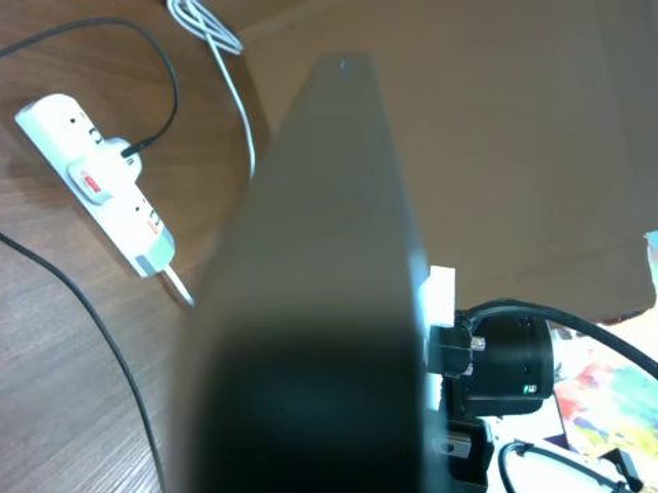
Query: Say which is nearer to the lens: the spot at pixel <635, 374> or the spot at pixel <572, 256>.
Result: The spot at pixel <572, 256>.
Query: The spot at pixel <172, 222> vs the spot at pixel <99, 352>, which is nearer the lens?
Result: The spot at pixel <99, 352>.
Query: Estimate the distance from the camera to the spot at pixel <642, 441>. A rough figure will do.
Result: Approximately 214 cm.
